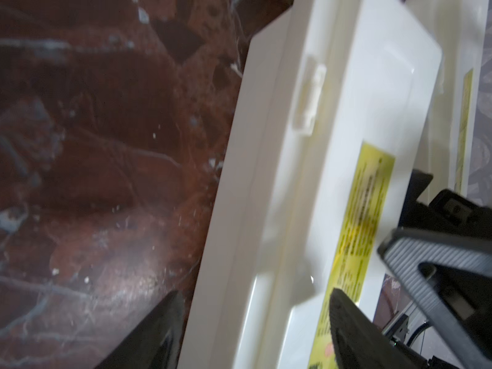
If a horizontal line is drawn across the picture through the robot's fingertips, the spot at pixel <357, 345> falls below it.
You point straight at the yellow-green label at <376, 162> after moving 2.5 in to the right and 1.9 in up.
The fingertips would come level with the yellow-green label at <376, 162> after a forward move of 1.6 in.
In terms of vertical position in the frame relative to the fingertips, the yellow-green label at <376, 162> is further up.
